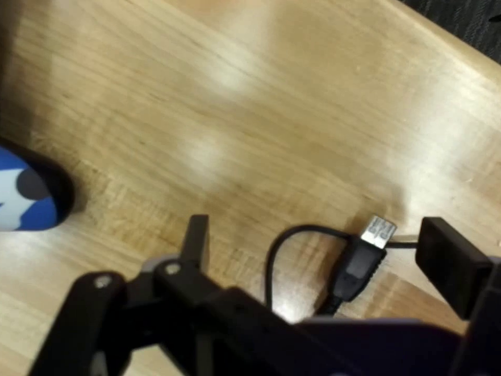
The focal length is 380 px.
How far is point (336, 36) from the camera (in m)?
0.169
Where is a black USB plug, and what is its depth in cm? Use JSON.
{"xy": [363, 254], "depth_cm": 17.3}
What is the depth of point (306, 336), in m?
0.079
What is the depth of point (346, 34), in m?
0.169
